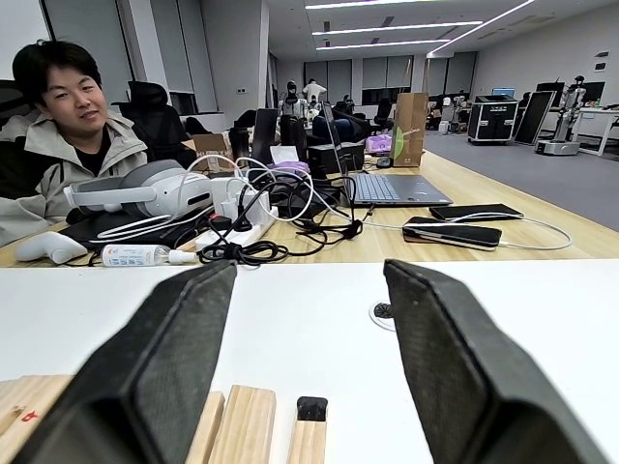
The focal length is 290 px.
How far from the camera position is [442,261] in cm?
46.3

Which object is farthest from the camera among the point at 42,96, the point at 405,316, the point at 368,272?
the point at 42,96

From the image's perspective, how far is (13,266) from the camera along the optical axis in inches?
19.88

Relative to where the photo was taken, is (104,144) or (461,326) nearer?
(461,326)

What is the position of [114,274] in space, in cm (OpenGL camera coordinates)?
(-29.7, -3.7, -44.9)

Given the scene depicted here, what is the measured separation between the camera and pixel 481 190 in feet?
2.67

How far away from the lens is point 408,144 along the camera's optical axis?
45.05 inches

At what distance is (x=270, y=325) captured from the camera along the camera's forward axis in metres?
0.33

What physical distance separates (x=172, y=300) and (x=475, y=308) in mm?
67

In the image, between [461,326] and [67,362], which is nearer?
[461,326]

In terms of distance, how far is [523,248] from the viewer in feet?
1.60

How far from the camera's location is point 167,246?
0.53 metres

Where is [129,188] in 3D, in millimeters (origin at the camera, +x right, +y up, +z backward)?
(-336, 113, -548)

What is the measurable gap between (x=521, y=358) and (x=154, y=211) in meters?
0.61

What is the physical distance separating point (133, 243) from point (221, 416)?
0.42m

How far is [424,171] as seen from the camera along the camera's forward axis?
1077 mm

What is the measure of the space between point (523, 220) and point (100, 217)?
91.3cm

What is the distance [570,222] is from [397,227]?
1.088 feet

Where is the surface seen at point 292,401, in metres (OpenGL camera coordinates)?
(-0.014, -0.125, -0.242)

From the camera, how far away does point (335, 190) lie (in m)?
0.79

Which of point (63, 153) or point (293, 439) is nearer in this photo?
point (293, 439)

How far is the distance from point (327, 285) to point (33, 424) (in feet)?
1.00

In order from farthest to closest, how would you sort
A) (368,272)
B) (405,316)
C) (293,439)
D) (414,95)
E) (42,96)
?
(414,95) > (42,96) > (368,272) > (293,439) > (405,316)
